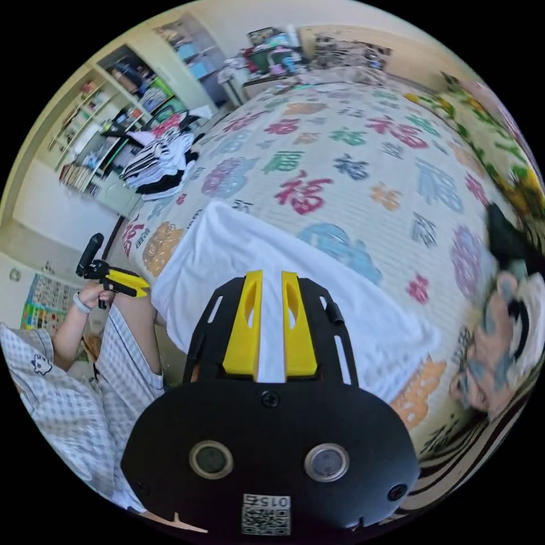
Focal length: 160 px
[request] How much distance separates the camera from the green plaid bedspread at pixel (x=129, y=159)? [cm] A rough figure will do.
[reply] This image doesn't seem to have a green plaid bedspread in it.
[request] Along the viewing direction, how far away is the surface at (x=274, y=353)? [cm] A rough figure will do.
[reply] 22 cm
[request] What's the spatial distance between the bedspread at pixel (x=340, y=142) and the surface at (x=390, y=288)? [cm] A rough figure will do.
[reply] 35 cm
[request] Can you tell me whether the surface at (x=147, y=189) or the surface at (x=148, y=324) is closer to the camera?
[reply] the surface at (x=148, y=324)
